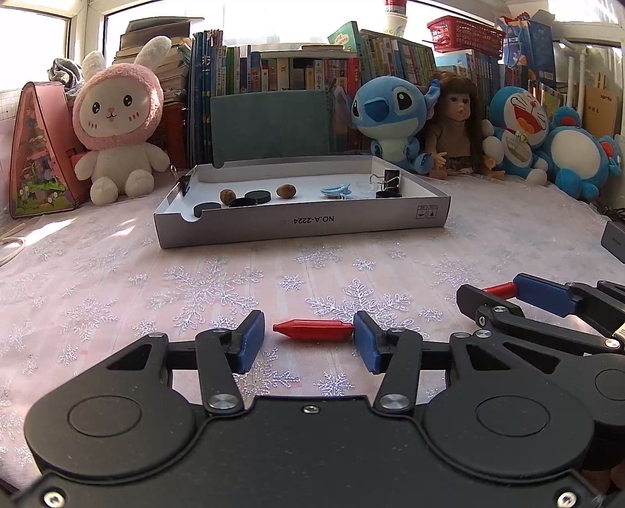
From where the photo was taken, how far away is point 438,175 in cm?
49.4

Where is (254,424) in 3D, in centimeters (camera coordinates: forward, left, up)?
(5.3, 1.2, -3.8)

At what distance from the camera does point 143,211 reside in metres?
0.341

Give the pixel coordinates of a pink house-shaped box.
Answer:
(39, 156)

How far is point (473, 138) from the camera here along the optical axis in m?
0.527

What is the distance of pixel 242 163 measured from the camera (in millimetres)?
448

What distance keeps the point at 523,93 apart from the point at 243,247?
71.5 centimetres

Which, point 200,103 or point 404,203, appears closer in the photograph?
point 404,203

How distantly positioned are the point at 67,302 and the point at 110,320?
0.057m

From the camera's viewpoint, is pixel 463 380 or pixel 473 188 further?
pixel 473 188

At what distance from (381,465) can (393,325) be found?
138mm

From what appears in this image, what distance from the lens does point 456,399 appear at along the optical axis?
5.5cm

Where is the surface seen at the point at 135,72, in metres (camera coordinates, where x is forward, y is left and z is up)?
(0.340, 0.279, 0.278)

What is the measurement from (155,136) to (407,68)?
0.596 metres

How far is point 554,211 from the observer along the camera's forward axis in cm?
37.4

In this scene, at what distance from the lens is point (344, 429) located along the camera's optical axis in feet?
0.169

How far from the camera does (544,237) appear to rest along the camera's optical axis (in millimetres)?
290

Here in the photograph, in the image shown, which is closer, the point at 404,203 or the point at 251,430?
the point at 251,430

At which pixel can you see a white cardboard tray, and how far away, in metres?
[297, 226], 0.268 metres
